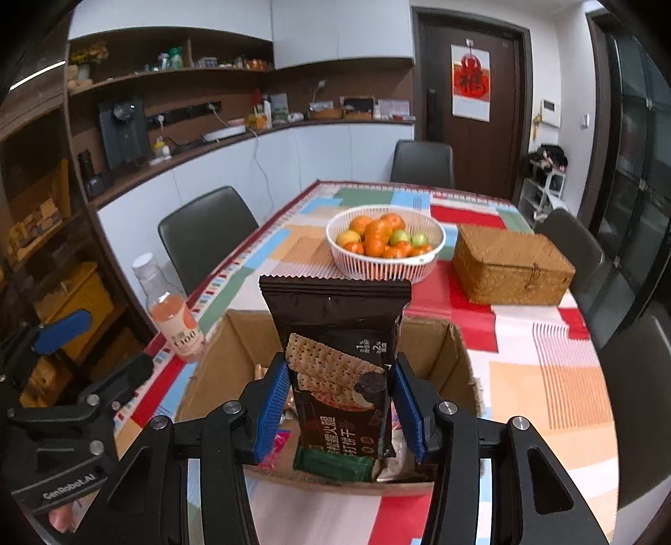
For this image, determine the depth of point x=427, y=297.
~0.476 metres.

Identify the one closer to the camera: point x=150, y=218 or point x=370, y=67.
Point x=150, y=218.

Give me the difference in range between point x=173, y=103 and point x=386, y=330, the first being farther.
~0.915 metres.

Compute the depth of point x=217, y=225 in camera coordinates.
~0.828 metres.

Could you estimate how far point x=364, y=393 is from the camera?
~0.111 metres.

If I drew a straight line from point x=150, y=218 to point x=217, y=225, how long would it be?
~0.322 metres.

